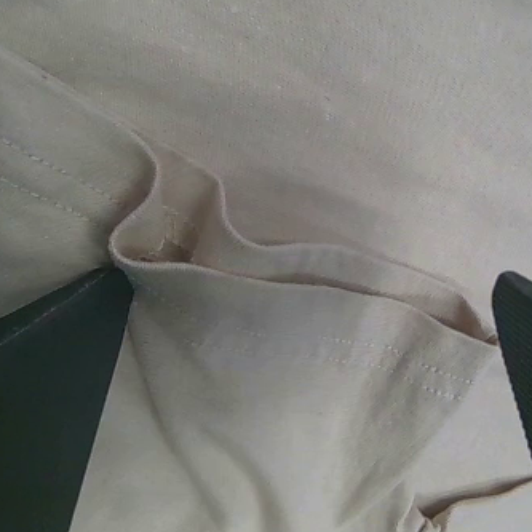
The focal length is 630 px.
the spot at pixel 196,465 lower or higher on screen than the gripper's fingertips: lower
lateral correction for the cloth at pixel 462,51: right
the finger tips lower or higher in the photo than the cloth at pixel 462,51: lower
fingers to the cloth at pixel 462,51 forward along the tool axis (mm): 61
